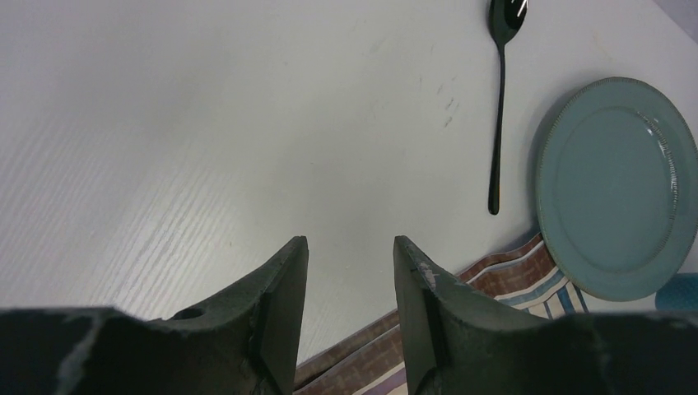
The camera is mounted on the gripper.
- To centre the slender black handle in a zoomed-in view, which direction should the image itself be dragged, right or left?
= left
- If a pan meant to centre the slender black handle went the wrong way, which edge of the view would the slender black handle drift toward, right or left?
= right
